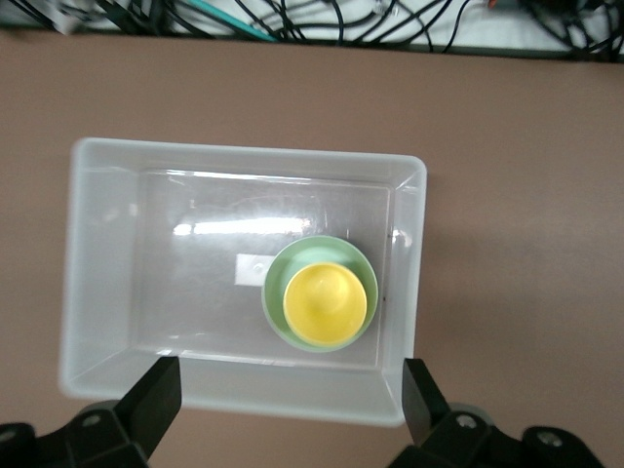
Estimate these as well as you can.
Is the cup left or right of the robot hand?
right
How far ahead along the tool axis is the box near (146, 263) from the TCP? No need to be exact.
Around 276 millimeters forward.
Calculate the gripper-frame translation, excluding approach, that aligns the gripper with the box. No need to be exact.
The offset is 186 millimeters to the left and 8 millimeters up.
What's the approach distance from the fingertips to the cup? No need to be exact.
203 millimeters forward.
